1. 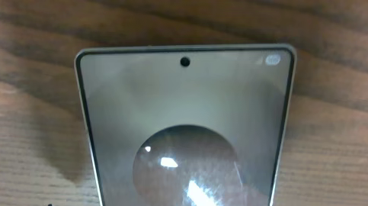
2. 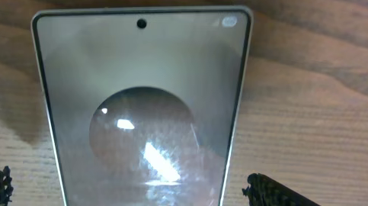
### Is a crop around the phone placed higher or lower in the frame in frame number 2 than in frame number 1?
higher

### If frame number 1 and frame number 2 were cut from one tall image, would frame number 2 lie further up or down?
down

